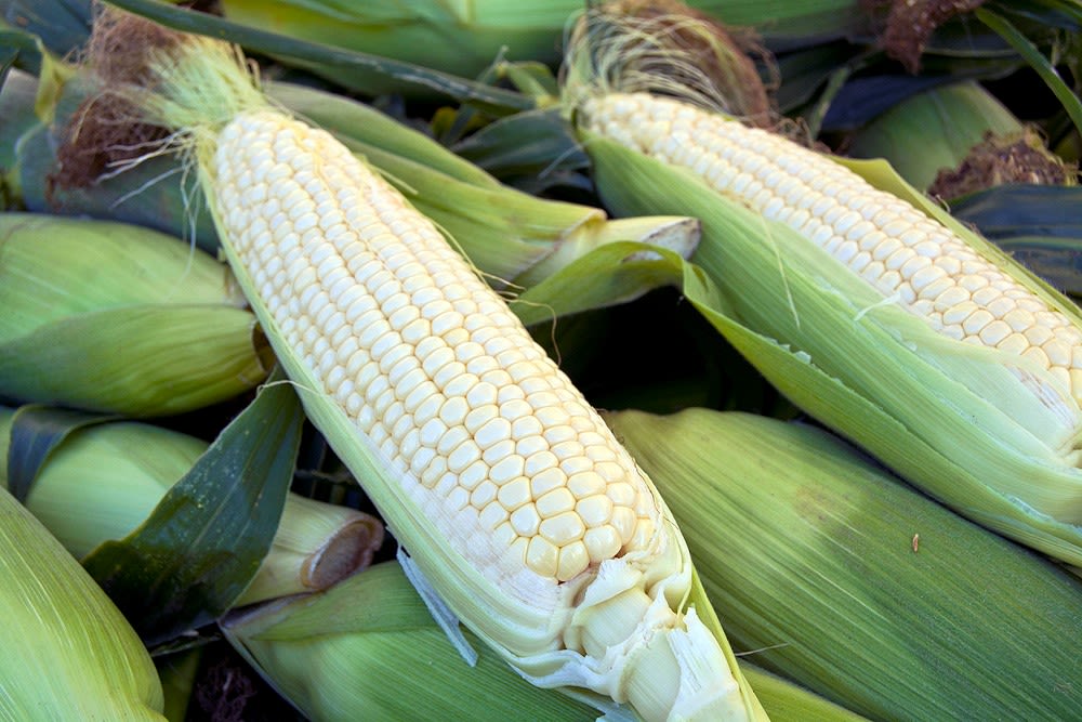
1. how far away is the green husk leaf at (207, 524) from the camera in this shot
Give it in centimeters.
43.6
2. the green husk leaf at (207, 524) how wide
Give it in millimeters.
36
